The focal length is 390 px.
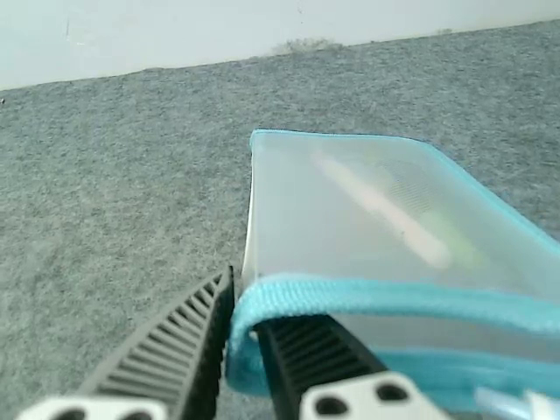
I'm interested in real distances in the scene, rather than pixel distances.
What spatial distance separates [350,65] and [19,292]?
1.026ft

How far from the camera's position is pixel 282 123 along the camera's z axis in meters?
0.310

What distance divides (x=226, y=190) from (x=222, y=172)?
0.71 inches

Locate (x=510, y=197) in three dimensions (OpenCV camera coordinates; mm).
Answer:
(142, -9, 242)

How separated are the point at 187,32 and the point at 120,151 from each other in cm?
15.2

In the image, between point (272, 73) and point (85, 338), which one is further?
point (272, 73)

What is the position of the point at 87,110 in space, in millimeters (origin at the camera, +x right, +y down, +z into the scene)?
(-165, -88, 343)

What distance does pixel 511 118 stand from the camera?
0.290 metres

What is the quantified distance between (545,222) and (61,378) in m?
0.269

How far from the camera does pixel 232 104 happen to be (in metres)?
0.332

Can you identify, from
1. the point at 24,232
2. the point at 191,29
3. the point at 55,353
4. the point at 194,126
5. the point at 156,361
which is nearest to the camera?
the point at 156,361

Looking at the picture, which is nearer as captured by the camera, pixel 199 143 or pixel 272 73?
pixel 199 143

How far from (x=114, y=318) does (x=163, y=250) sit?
0.046 meters

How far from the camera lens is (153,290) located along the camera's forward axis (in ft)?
0.719

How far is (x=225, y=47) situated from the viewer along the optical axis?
39.3 centimetres

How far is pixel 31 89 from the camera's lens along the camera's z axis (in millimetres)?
377

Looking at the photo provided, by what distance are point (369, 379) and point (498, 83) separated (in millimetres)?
322

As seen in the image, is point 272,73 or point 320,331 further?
point 272,73

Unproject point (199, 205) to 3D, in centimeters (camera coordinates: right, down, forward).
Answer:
(-5.2, -0.5, 25.8)

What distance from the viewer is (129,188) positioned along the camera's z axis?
274mm

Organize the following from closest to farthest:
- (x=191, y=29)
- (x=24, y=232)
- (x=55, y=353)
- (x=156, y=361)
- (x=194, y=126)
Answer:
(x=156, y=361), (x=55, y=353), (x=24, y=232), (x=194, y=126), (x=191, y=29)

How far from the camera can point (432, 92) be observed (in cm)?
32.2

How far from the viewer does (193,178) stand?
0.274 metres
